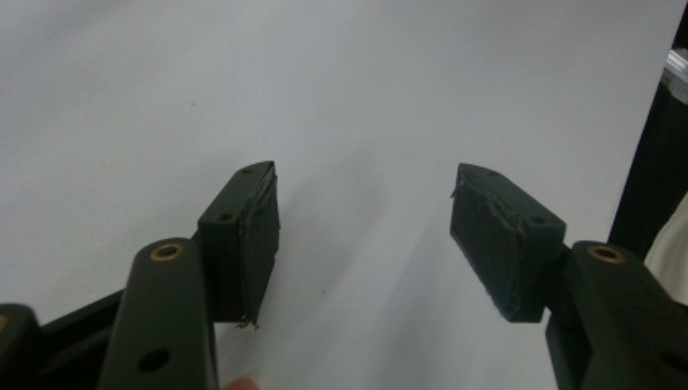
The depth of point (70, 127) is 5 inches.
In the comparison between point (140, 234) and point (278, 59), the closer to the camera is point (140, 234).
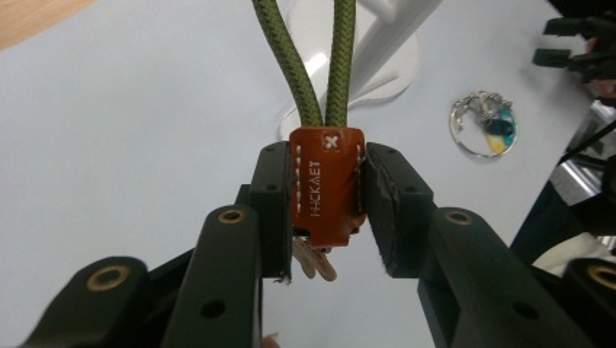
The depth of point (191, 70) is 12 inches.
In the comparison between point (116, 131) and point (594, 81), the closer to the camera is point (116, 131).
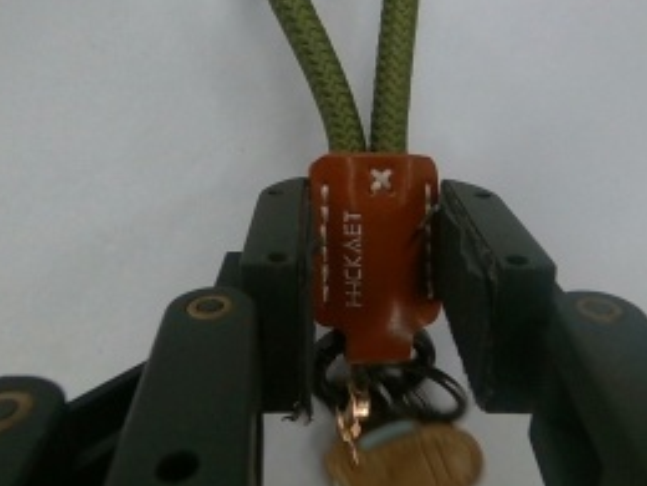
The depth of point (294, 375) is 3 inches.
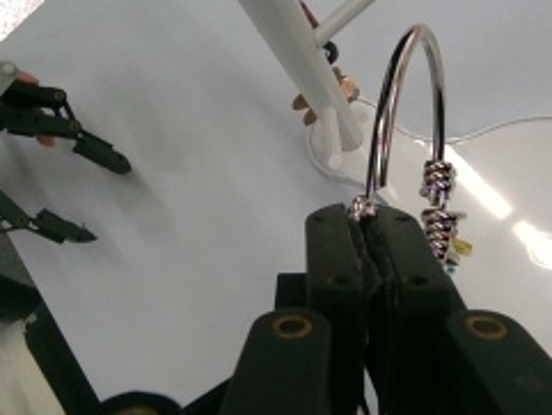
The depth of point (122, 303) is 15 inches.
